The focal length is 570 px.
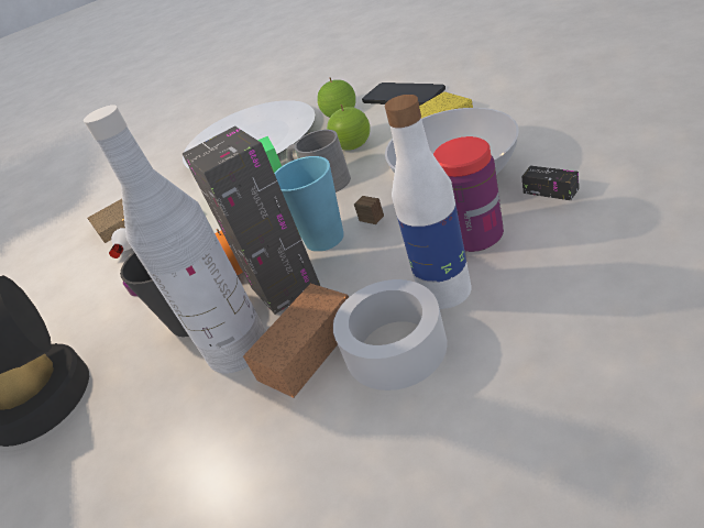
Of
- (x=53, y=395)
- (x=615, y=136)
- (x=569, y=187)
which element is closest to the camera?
(x=53, y=395)

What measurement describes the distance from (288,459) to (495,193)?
35.9 centimetres

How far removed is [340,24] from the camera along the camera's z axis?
60.27 inches

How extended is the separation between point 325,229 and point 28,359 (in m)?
0.371

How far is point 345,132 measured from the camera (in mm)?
923

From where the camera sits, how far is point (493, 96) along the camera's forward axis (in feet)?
3.208

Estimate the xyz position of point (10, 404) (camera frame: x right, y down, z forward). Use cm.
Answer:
(-38.0, 15.6, 63.8)

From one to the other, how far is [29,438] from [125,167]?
1.141 feet

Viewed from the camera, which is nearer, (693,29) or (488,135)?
(488,135)

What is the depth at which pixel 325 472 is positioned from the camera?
1.681 feet

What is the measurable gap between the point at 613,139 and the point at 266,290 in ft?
1.684

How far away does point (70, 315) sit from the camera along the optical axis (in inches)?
32.14

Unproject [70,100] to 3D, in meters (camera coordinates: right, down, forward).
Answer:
(-0.824, -0.479, 1.681)

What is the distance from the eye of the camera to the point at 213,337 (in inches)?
23.79

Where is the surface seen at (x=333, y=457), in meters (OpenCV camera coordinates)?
(-0.017, 0.176, 0.522)

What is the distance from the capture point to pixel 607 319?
556 millimetres

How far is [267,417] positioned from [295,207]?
0.266 meters

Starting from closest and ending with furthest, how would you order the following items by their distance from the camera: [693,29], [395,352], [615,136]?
[395,352] < [615,136] < [693,29]

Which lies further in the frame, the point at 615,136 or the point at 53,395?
the point at 615,136

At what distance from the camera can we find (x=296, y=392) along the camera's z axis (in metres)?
0.588

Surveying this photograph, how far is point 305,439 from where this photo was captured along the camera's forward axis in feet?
1.788

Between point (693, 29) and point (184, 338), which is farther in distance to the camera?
point (693, 29)

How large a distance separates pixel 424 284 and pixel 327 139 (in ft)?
1.200
